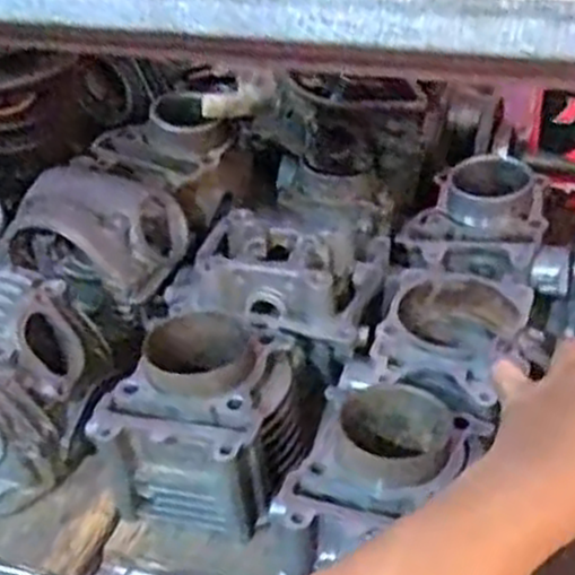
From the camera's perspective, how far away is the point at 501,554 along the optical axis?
341 millimetres

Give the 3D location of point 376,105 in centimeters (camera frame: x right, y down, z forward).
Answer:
(6.5, -13.0, 66.2)

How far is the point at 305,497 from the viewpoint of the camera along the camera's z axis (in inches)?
18.41

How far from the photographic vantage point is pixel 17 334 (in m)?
0.542

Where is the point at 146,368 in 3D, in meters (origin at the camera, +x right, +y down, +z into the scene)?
(-0.085, 0.049, 0.544)

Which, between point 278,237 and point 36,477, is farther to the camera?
point 278,237

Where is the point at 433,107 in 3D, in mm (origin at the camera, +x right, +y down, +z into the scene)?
(121, -148, 755)

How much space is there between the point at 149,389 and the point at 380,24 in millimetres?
355

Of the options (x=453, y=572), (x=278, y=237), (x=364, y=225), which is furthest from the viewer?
(x=364, y=225)

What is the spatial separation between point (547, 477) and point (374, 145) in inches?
14.41

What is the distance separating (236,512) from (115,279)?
20.3 centimetres

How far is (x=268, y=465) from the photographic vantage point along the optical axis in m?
0.530

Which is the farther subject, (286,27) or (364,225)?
(364,225)

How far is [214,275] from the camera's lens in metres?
0.597

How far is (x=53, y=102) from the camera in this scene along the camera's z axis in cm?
77.2

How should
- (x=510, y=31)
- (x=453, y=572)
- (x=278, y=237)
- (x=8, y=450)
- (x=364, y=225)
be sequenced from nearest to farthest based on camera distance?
(x=510, y=31) → (x=453, y=572) → (x=8, y=450) → (x=278, y=237) → (x=364, y=225)

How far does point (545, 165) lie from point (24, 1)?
1.921 ft

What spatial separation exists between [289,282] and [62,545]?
8.62 inches

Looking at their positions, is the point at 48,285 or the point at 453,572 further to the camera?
the point at 48,285

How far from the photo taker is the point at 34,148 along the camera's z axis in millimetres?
768

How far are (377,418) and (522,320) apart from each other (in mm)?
142

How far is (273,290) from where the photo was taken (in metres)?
0.598

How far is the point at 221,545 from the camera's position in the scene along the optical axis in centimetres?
52.9
